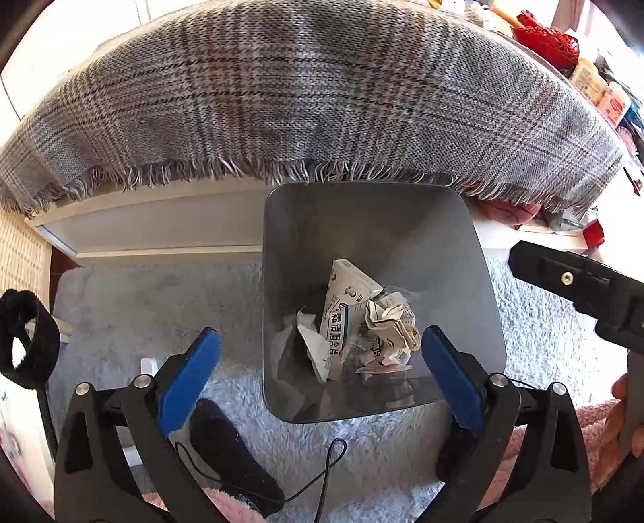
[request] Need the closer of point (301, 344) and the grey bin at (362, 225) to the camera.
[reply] grey bin at (362, 225)
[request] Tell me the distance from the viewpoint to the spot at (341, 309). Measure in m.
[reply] 0.296
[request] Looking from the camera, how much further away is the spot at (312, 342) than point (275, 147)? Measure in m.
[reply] 0.119
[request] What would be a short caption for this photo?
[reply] Open gripper above a bin of crumpled trash
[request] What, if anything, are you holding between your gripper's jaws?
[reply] Nothing
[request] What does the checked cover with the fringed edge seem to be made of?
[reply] It seems to be made of woven fabric.
